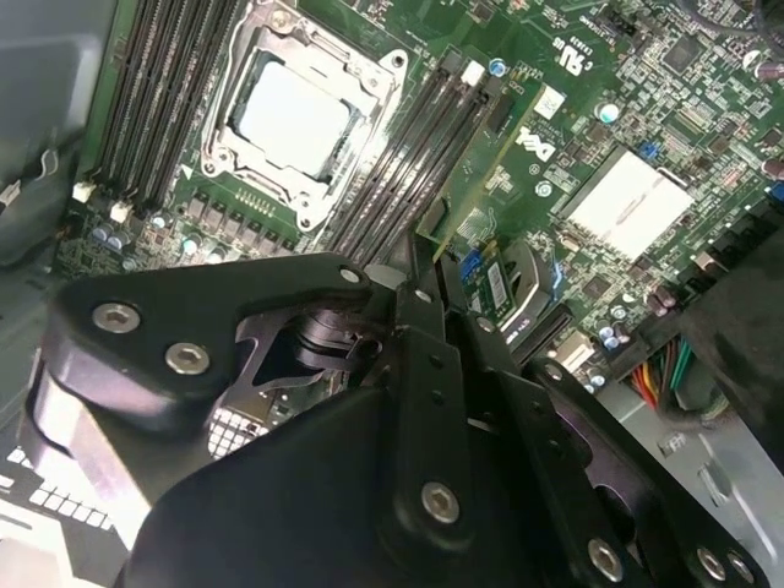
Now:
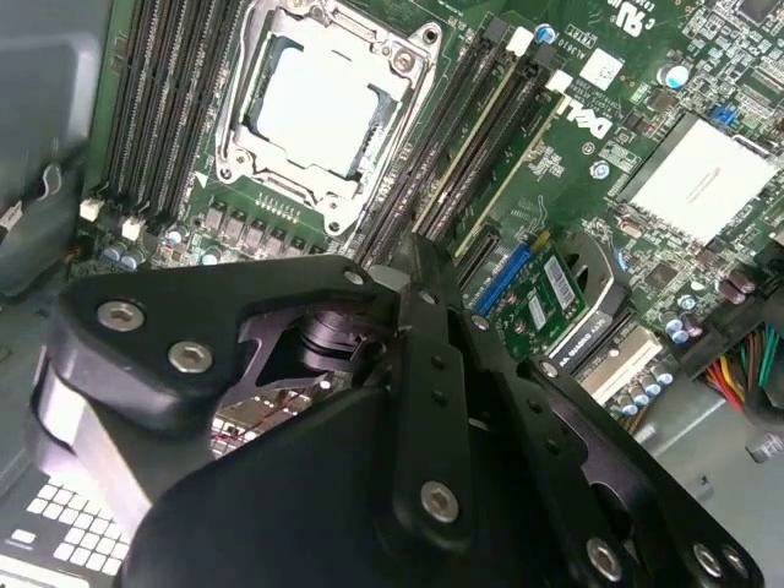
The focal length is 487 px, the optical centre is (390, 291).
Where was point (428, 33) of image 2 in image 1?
[396, 58]
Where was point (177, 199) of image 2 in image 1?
[163, 187]
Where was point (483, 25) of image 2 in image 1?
[444, 55]
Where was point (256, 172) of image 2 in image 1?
[237, 168]
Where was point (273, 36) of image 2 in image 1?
[258, 50]
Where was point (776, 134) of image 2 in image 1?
[694, 169]
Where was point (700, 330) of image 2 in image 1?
[627, 337]
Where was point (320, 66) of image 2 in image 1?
[299, 80]
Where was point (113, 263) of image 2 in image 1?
[100, 243]
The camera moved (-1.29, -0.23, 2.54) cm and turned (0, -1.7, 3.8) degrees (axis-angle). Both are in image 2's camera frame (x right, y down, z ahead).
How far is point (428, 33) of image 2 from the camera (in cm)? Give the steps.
Match in image 1: (396, 58)
Lens distortion: small
Corrected for the turn = (396, 58) rotated by (0, 1.7, -3.8) degrees = (395, 58)
Shift in x = 395 - 428 = -33 px
Pixels from centre = 395 - 390 = 5 px
Depth = (focal length * move right - pixels from centre * move ahead) / shift = (487 * (-1.29) - 5 * 2.54) / (-33) = (-628.23 - 12.7) / (-33) = -640.93 / (-33) = 19.4 cm
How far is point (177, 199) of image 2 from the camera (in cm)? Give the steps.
Match in image 1: (163, 187)
Lens distortion: small
Corrected for the turn = (163, 187) rotated by (0, 1.7, -3.8) degrees = (174, 203)
Shift in y = 203 - 199 = 4 px, too small to triangulate
Depth by eye ~ 23.1 cm
